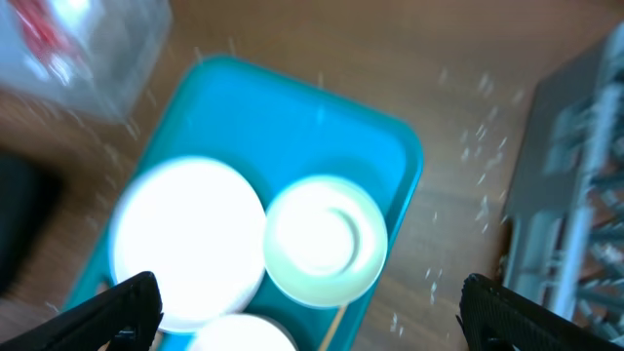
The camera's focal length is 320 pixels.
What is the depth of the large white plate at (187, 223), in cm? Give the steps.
Actual size ≈ 19.0 cm
Opposite edges: (187, 157), (187, 331)
Size in the image = 331 − 157 = 174 px
Distance from the camera = focal length × actual size / size in the image = 320 × 19.0 / 174 = 34.9 cm
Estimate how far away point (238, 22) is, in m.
0.42
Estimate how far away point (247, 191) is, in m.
0.35
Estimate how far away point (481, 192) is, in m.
0.33
